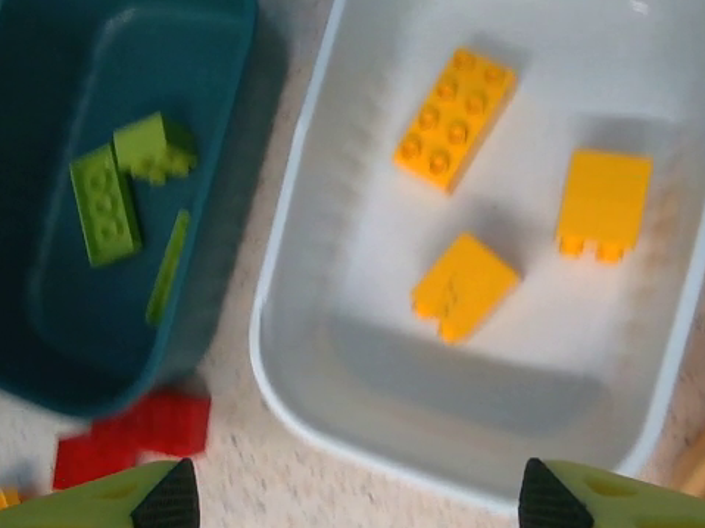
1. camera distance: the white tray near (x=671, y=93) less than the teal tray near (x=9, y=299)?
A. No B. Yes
B
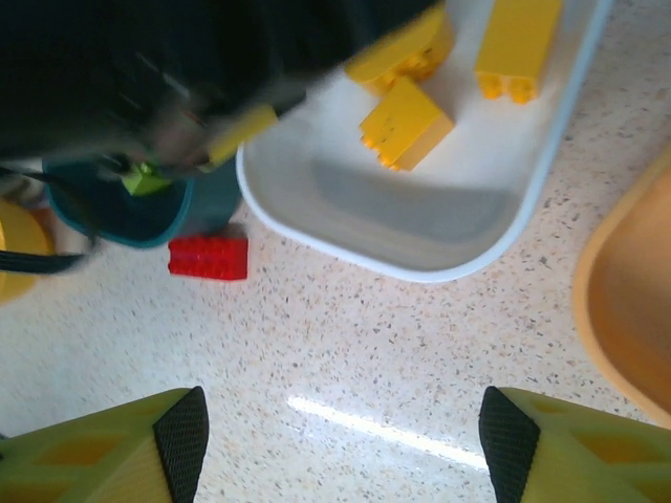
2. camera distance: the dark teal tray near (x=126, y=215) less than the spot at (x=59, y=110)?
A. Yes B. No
B
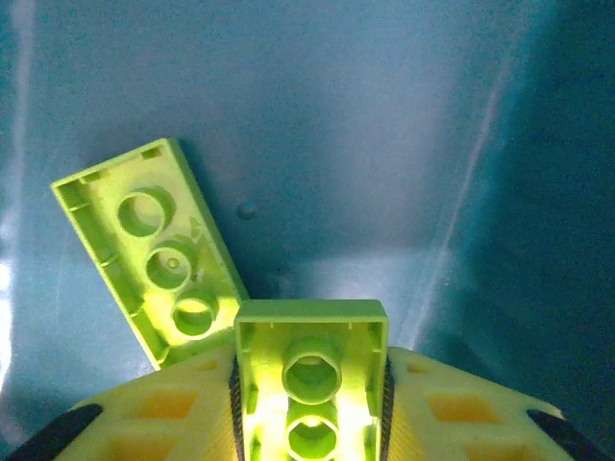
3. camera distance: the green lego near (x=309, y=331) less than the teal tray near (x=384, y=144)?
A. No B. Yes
B
